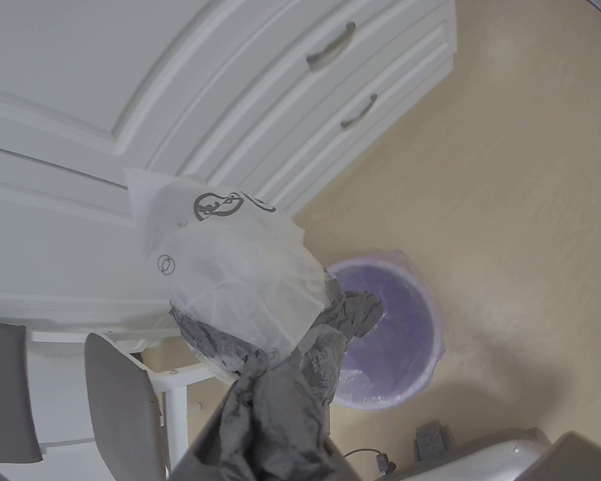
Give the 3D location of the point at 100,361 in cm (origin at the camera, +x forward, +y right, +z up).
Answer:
(31.4, -42.4, -25.6)

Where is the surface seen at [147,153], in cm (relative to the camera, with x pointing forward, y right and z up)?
(27.6, -22.1, 13.8)

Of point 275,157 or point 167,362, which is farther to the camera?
point 167,362

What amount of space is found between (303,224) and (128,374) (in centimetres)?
56.7

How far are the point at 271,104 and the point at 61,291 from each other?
0.59 meters

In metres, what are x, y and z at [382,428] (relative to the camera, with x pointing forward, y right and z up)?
(0.449, 0.231, -0.464)

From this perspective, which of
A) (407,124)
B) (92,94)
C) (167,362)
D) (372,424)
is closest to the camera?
(92,94)

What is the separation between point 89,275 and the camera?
34.4 centimetres

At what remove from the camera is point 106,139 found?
0.721 feet

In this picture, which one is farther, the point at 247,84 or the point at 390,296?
the point at 390,296

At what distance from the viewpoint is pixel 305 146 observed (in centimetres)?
47.2

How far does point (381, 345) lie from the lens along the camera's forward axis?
42.0cm

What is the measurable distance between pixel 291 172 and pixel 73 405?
48.52 inches

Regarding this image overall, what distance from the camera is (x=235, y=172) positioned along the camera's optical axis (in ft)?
1.35

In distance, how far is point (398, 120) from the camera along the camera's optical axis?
59.4cm

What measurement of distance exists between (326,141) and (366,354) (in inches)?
17.89

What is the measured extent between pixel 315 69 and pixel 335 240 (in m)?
0.41

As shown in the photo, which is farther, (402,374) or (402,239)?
(402,239)

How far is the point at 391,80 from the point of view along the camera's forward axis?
0.45 meters

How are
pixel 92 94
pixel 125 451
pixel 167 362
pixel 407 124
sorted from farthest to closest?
1. pixel 167 362
2. pixel 407 124
3. pixel 125 451
4. pixel 92 94

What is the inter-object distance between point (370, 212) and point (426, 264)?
0.626 feet

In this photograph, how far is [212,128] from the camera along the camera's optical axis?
316mm

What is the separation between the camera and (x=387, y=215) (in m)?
0.57
